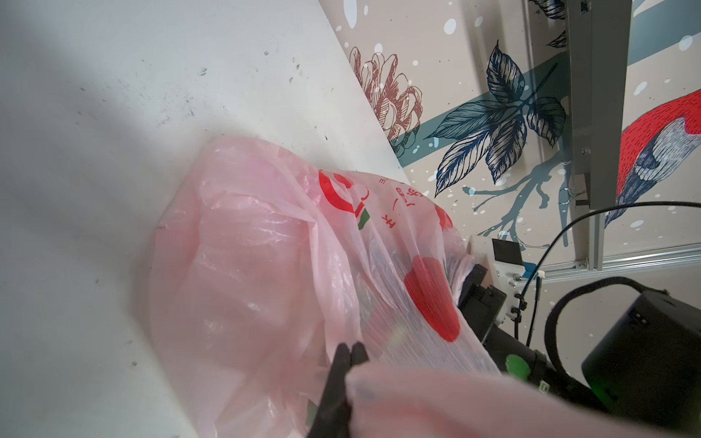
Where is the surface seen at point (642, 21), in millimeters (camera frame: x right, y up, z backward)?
(518, 317, -435)

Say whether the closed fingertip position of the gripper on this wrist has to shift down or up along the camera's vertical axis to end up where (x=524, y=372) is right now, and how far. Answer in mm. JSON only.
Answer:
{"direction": "down", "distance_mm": 51}

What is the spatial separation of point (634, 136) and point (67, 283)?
0.913 meters

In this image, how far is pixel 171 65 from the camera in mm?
189

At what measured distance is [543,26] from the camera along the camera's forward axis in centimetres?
46.2

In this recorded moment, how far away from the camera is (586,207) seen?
0.508 m

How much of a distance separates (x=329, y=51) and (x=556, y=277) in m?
0.952

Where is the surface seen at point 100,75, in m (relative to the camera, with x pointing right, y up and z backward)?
(-0.151, 0.078, -0.149)

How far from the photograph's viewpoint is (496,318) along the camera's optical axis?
0.640ft

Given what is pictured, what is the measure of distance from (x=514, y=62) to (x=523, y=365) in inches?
21.92

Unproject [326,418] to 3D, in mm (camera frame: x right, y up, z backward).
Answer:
(-6, -48, -61)

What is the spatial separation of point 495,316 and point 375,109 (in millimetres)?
533

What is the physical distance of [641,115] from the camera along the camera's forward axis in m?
0.527

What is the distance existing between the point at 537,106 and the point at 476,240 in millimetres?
484

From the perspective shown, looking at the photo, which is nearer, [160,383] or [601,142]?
[160,383]

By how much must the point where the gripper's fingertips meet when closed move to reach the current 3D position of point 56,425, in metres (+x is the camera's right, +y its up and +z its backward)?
(-0.126, -0.035, -0.012)

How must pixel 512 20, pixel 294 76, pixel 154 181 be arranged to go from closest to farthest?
1. pixel 154 181
2. pixel 294 76
3. pixel 512 20

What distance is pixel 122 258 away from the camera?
0.449ft

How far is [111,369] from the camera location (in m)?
0.124

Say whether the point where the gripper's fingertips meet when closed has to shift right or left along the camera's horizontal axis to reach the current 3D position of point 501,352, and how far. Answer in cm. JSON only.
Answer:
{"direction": "right", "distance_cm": 11.1}

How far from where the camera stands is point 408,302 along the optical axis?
0.153 metres

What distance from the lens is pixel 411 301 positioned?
6.03 inches

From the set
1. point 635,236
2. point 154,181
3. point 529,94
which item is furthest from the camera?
point 635,236

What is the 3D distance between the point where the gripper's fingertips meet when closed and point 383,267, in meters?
0.072

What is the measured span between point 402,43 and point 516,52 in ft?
0.741

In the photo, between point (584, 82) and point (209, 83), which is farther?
point (584, 82)

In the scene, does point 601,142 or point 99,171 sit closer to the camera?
point 99,171
